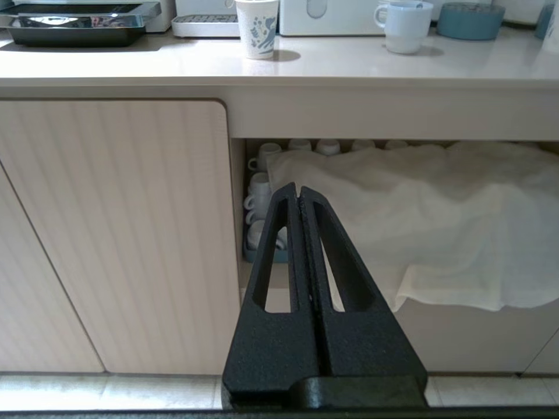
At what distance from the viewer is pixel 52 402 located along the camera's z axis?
40.60 inches

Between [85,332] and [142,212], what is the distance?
47.1 cm

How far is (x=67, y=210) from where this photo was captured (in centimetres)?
72.0

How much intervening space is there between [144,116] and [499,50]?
653mm

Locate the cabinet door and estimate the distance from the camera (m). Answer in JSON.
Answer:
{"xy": [113, 233], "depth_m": 0.755}

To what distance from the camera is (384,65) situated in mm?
632

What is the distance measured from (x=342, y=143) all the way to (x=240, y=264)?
42.3 centimetres

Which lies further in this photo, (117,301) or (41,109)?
(117,301)

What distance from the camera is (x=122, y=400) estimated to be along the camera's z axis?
41.74 inches

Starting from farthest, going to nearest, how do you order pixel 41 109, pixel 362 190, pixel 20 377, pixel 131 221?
pixel 20 377, pixel 362 190, pixel 131 221, pixel 41 109

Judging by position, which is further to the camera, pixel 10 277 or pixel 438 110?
pixel 10 277

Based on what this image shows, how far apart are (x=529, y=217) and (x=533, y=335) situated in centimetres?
35.2

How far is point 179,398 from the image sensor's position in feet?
3.516

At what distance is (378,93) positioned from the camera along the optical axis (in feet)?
1.963

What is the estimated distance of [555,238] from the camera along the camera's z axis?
35.57 inches

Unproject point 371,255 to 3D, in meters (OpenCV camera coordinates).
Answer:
(0.219, 0.110, 0.907)

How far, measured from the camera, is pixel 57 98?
0.591 m

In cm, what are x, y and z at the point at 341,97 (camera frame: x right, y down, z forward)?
(9.7, -17.7, 60.0)
